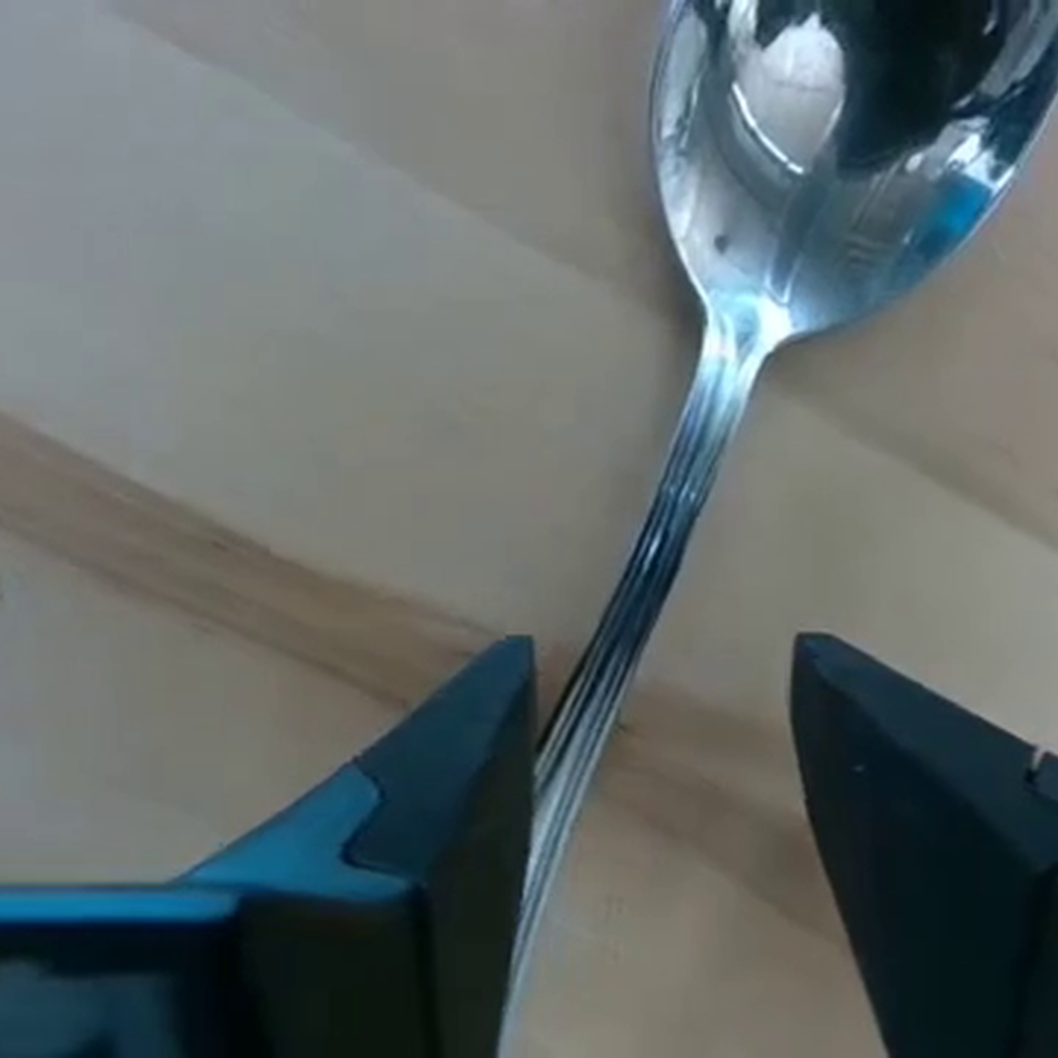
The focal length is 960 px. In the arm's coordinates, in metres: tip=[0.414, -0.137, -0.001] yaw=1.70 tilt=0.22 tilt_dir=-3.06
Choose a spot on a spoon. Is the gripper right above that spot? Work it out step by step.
Spoon: pixel (850, 113)
Where the gripper would land: (682, 668)
Offset right in the image ≈ 0.014 m
Offset up in the image ≈ 0.062 m
Image right, in the arm's axes = (cos(yaw), sin(yaw)) = (cos(1.70), sin(1.70)) = (-0.129, 0.992)
Image up, in the arm's axes = (-sin(yaw), cos(yaw)) = (-0.992, -0.129)
Move = offset right × image right + offset up × image up = 0.014 × (-0.129, 0.992) + 0.062 × (-0.992, -0.129) = (-0.063, 0.006) m
Goal = tip + move = (0.414, -0.137) + (-0.063, 0.006) = (0.351, -0.131) m
Distance to move = √((-0.063)² + 0.006²) = 0.063 m
Lined up (within 0.02 m)? 0.063 ≥ 0.02, so no
